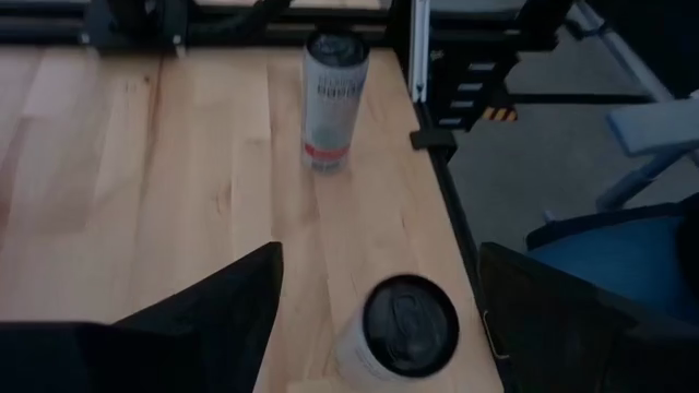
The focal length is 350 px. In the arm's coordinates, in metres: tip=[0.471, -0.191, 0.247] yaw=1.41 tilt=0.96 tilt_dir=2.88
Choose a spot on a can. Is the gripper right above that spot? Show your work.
Can: at (397, 343)
Where the gripper would land: (323, 378)
Gap right in the image ≈ 0.027 m
Gap up in the image ≈ -0.003 m
Image right, in the arm's axes = (cos(yaw), sin(yaw)) = (cos(1.41), sin(1.41)) = (0.160, 0.987)
Image up, in the arm's axes = (-sin(yaw), cos(yaw)) = (-0.987, 0.160)
Move = gap right * image right + gap up * image up = 0.027 * (0.160, 0.987) + (-0.003) * (-0.987, 0.160) = (0.007, 0.026) m
Target = tip + move = (0.471, -0.191) + (0.007, 0.026) = (0.478, -0.165) m
Distance to move = sqrt(0.007^2 + 0.026^2) = 0.027 m
Lined up (within 0.02 m)? 0.027 >= 0.02, so no
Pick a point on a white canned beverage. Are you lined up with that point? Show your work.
White canned beverage: at (335, 54)
Where the gripper would land: (323, 378)
Gap right in the image ≈ -0.014 m, ignoring height (the point only appears right of the landing spot because of the viewpoint)
Gap up in the image ≈ 0.217 m
Image right, in the arm's axes = (cos(yaw), sin(yaw)) = (cos(1.41), sin(1.41)) = (0.160, 0.987)
Image up, in the arm's axes = (-sin(yaw), cos(yaw)) = (-0.987, 0.160)
Move = gap right * image right + gap up * image up = -0.014 * (0.160, 0.987) + 0.217 * (-0.987, 0.160) = (-0.216, 0.021) m
Target = tip + move = (0.471, -0.191) + (-0.216, 0.021) = (0.255, -0.170) m
Distance to move = sqrt((-0.216)^2 + 0.021^2) = 0.217 m
Lined up (within 0.02 m)? 0.217 >= 0.02, so no
